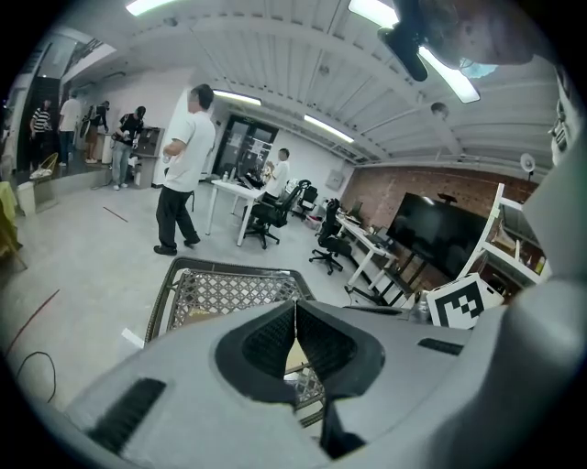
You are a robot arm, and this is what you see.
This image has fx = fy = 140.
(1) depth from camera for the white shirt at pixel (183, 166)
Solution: 2.8 ft
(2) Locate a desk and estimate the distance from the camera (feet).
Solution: (239, 190), 5.3 ft
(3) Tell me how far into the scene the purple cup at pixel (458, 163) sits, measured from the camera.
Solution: The camera can't see the purple cup from here.
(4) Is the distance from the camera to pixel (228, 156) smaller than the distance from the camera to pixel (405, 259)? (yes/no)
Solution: no
